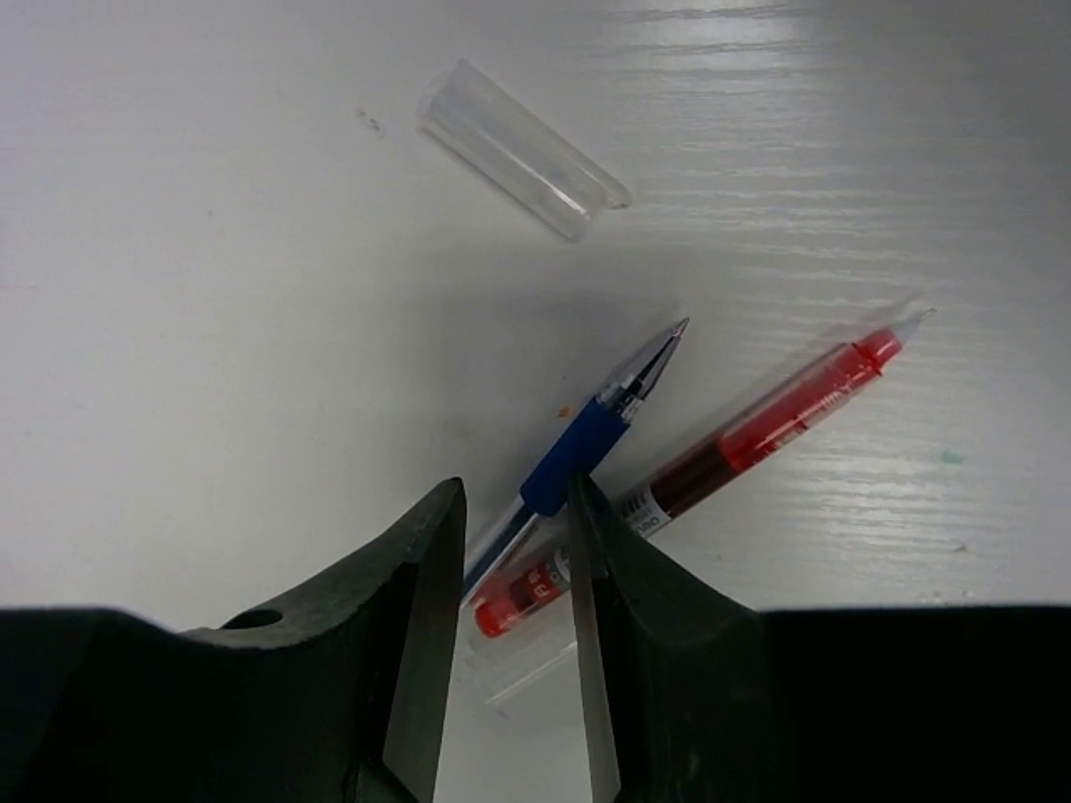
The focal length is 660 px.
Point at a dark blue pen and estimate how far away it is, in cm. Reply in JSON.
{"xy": [604, 419], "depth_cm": 14.2}
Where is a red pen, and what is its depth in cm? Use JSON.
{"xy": [839, 375], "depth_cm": 13.1}
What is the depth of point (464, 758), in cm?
19.2
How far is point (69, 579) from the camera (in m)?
0.204
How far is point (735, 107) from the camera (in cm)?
12.2
